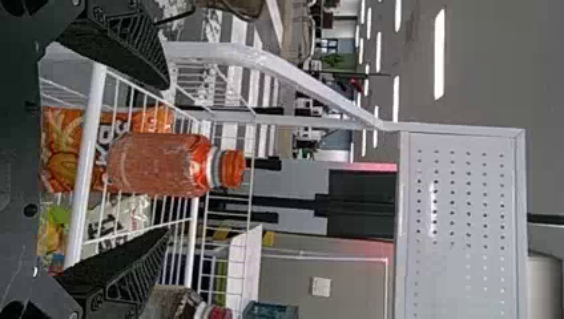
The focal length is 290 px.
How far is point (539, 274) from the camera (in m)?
1.81
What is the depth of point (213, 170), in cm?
28.5
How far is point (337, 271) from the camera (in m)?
1.99
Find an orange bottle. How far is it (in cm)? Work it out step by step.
Pixel: (161, 164)
Opposite edges: (108, 162), (243, 167)
Size in pixels = √((243 - 108)² + (167 - 162)²) = 135 px
Physical size ≈ 13.4 cm
Distance from the camera = focal length × physical size / size in pixels = 290 × 13.4 / 135 = 28.8 cm
